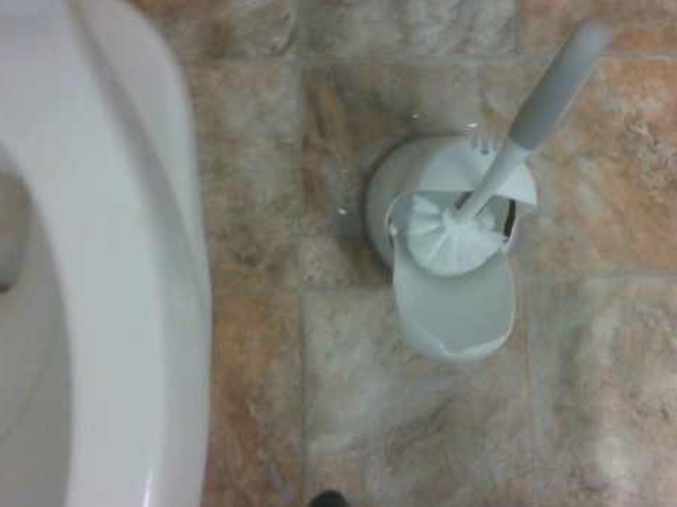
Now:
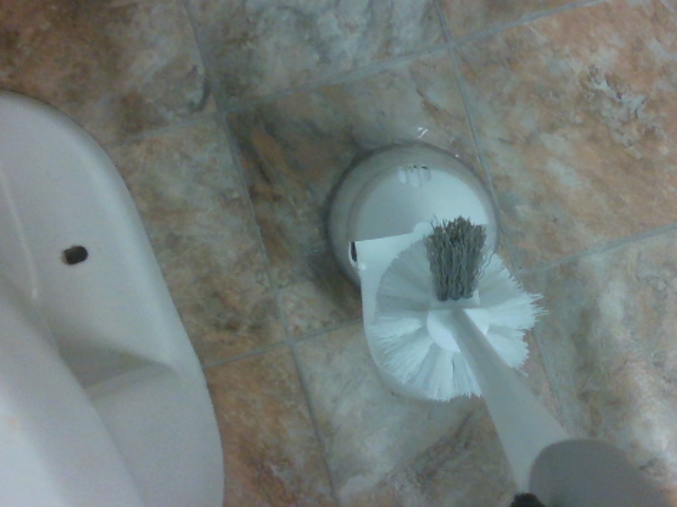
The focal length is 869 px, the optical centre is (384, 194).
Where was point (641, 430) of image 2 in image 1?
[603, 453]
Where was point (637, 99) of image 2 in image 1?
[670, 150]
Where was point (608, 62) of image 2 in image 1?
[654, 111]
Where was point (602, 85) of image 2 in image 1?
[643, 130]
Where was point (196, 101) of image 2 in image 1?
[279, 46]
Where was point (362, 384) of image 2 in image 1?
[360, 343]
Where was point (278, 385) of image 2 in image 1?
[282, 323]
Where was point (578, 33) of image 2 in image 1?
[634, 80]
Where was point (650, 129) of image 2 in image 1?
[675, 180]
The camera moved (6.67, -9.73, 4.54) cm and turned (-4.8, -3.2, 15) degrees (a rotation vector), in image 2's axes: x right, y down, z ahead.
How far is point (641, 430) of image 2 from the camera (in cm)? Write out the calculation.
In image 1: (603, 453)
Lens distortion: small
With the camera's turn undone = (603, 453) rotated by (4.8, 3.2, -15) degrees = (701, 309)
Shift in y = 309 - 430 = -121 px
Pixels from centre = 309 - 194 = 115 px
Depth = (focal length * move down - pixels from centre * move ahead) / shift = (869 * (-9.73) - 115 * 4.54) / (-121) = (-8455.37 - 522.1) / (-121) = -8977.47 / (-121) = 74.2 cm
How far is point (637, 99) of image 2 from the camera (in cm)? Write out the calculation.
In image 1: (670, 150)
Lens distortion: small
With the camera's turn undone = (670, 150) rotated by (4.8, 3.2, -15) degrees = (696, -6)
Shift in y = -6 - 99 = -105 px
Pixels from centre = -6 - 194 = -200 px
Depth = (focal length * move down - pixels from centre * move ahead) / shift = (869 * (-9.73) - (-200) * 4.54) / (-105) = (-8455.37 - (-908)) / (-105) = -7547.37 / (-105) = 71.9 cm
